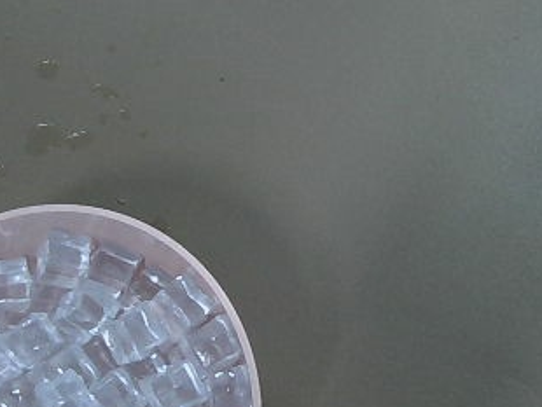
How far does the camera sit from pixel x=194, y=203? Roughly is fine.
around 47 cm
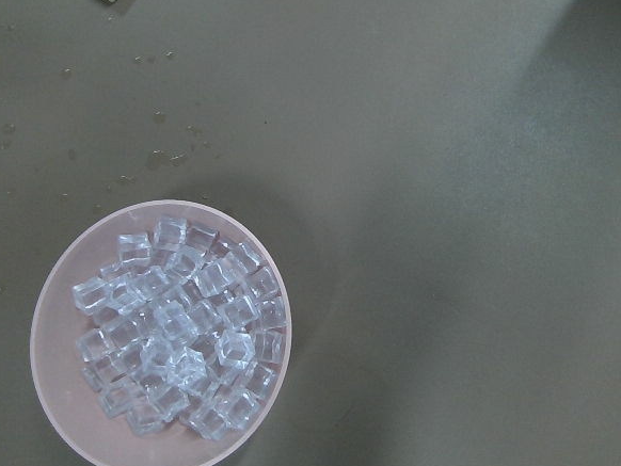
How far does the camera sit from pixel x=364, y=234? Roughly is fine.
around 45 cm
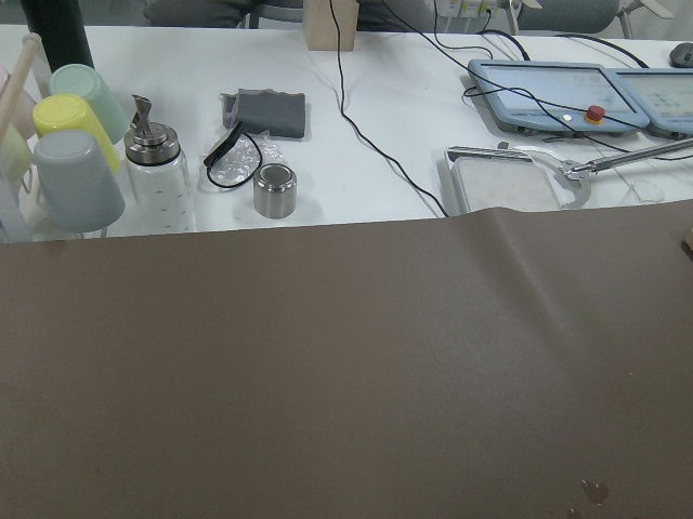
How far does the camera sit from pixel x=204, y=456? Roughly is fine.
around 36 cm
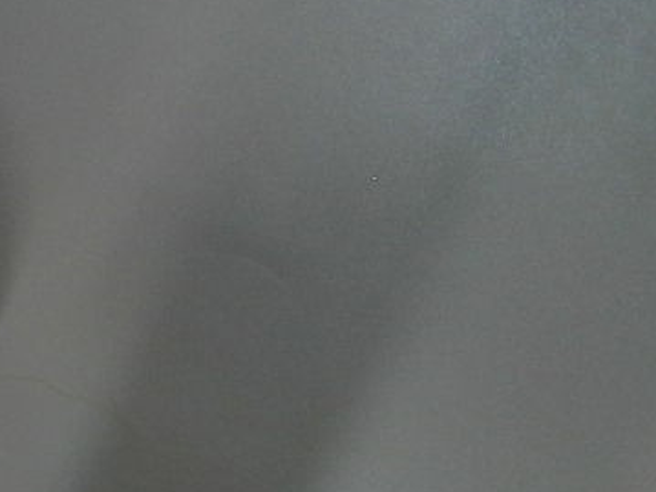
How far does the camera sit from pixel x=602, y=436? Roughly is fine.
around 34 cm
